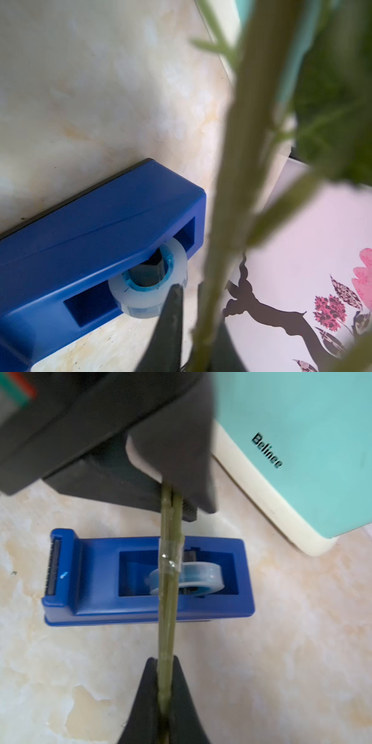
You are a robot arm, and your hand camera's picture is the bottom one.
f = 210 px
Please report the distance between the fingertips and the blue dispenser at (x=99, y=578).
2.9 inches.
Please report the distance between the fingertips and the mint toaster at (x=340, y=452).
9.3 inches.
Please report the distance between the fingertips and the tape roll at (x=198, y=578).
2.2 inches.
